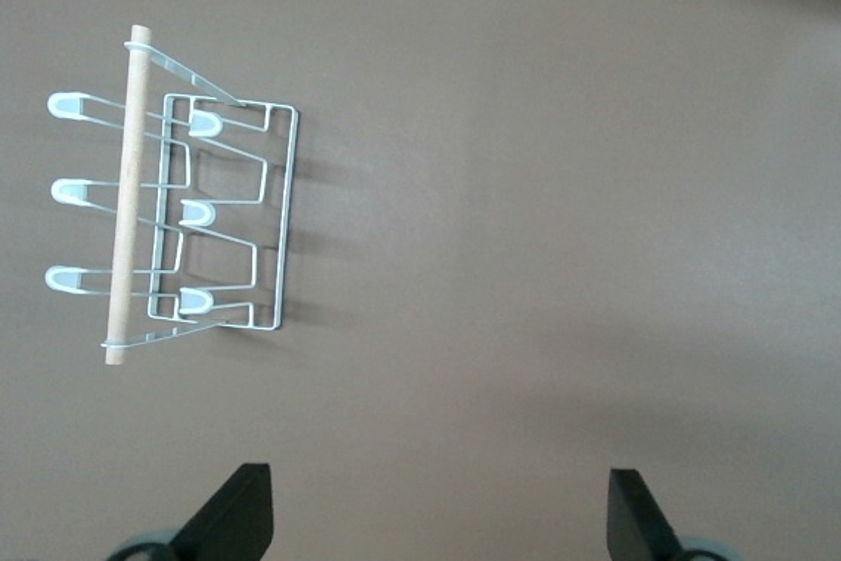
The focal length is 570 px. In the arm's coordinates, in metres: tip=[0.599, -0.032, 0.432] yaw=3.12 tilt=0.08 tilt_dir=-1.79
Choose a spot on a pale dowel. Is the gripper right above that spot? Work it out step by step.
Pale dowel: pixel (139, 62)
Spot straight below the gripper: (461, 339)
Offset right in the image ≈ -0.229 m
Offset up in the image ≈ 0.225 m
Image right, in the arm's axes = (cos(yaw), sin(yaw)) = (cos(3.12), sin(3.12)) = (-1.000, 0.022)
Image up, in the arm's axes = (-sin(yaw), cos(yaw)) = (-0.022, -1.000)
Move = offset right × image right + offset up × image up = -0.229 × (-1.000, 0.022) + 0.225 × (-0.022, -1.000) = (0.224, -0.230) m
New position = tip + move = (0.599, -0.032) + (0.224, -0.230) = (0.823, -0.262) m
Distance to move = √(0.224² + (-0.230)²) = 0.321 m
Lined up (within 0.02 m)? 0.321 ≥ 0.02, so no
